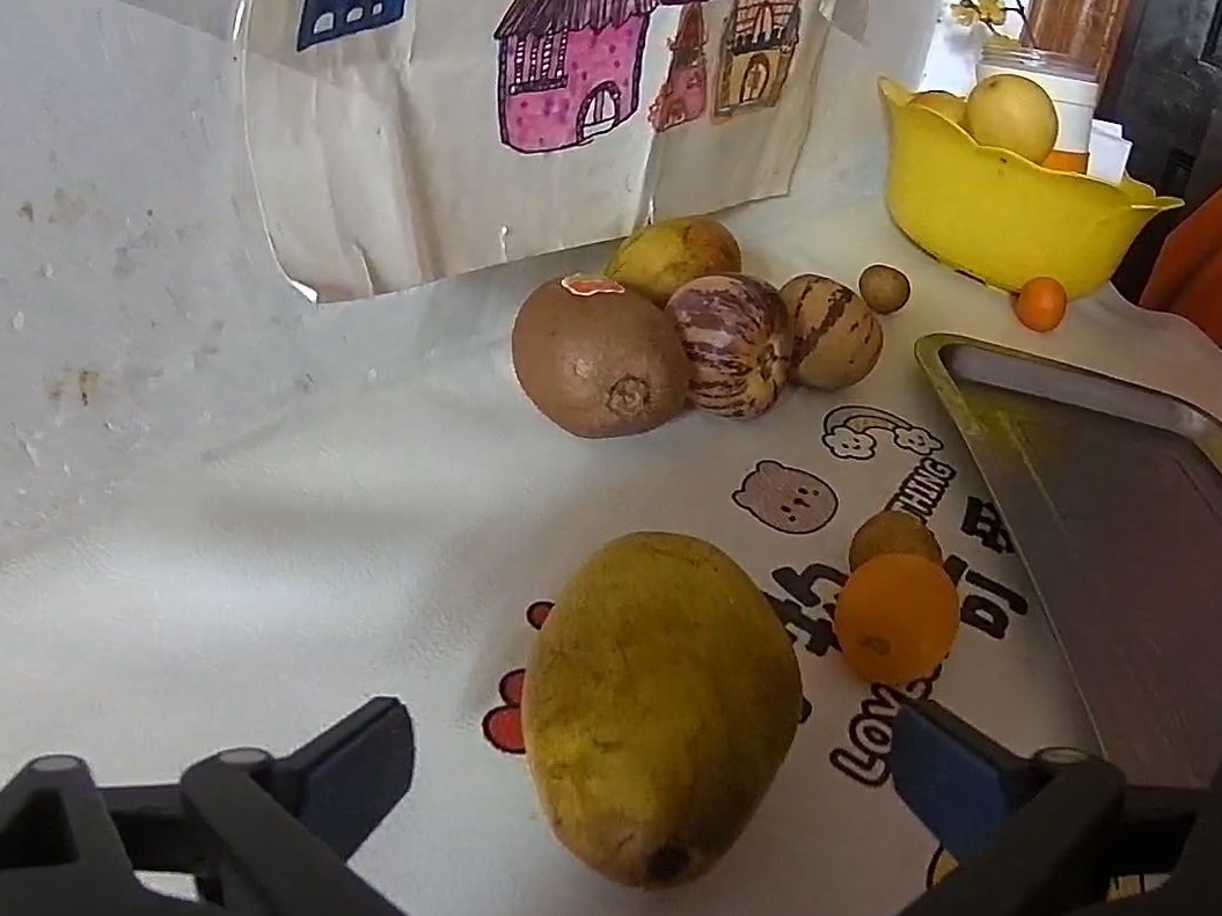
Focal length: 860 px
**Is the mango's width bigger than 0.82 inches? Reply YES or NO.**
YES.

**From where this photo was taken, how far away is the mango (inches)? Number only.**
5.5

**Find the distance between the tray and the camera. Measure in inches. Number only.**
11.0

